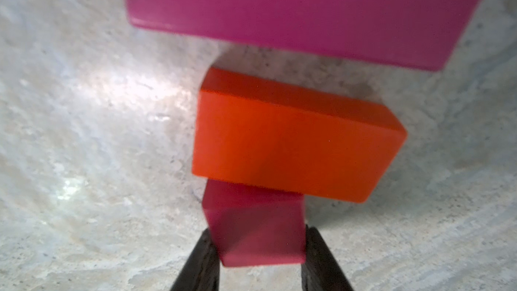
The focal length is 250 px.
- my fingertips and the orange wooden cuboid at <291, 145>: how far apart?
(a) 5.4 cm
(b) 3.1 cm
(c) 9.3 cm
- (a) 5.4 cm
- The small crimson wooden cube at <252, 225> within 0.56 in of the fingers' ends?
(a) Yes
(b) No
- (b) No
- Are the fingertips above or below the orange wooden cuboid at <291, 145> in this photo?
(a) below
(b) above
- (a) below
